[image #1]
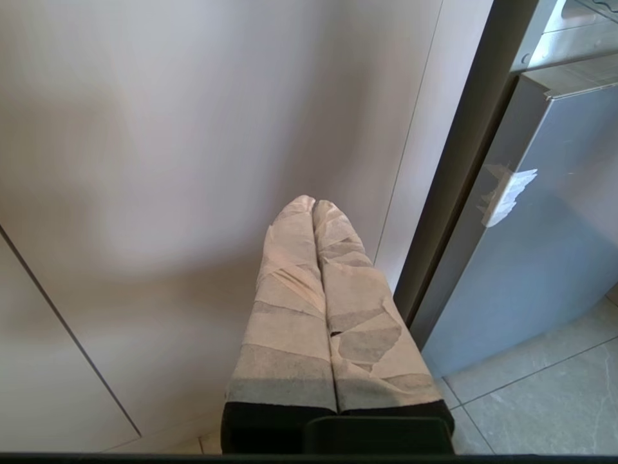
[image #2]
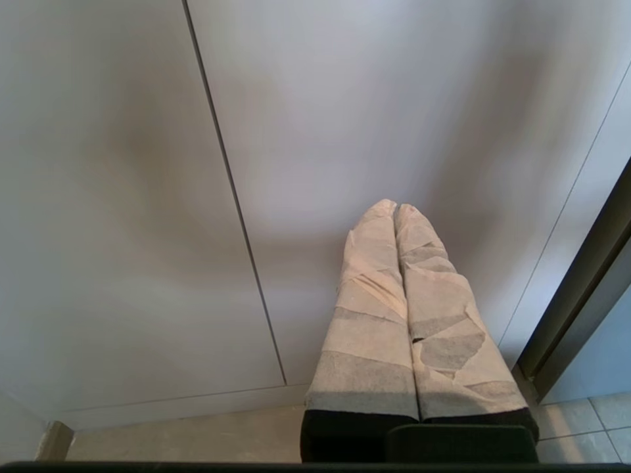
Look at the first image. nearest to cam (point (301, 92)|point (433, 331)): point (301, 92)
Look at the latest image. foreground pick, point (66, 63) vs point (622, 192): point (66, 63)
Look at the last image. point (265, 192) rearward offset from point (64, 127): 0.083m
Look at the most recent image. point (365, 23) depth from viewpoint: 0.401m
